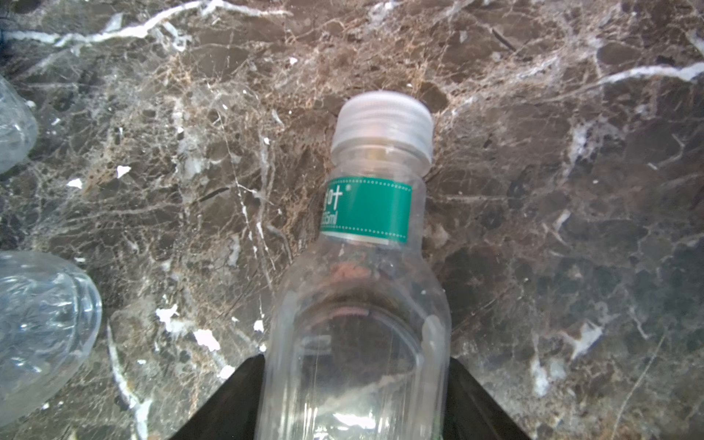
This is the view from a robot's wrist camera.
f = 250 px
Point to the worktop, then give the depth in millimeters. x=571, y=191, 126 mm
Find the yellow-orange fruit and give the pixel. Not in frame
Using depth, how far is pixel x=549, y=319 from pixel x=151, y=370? 205 mm
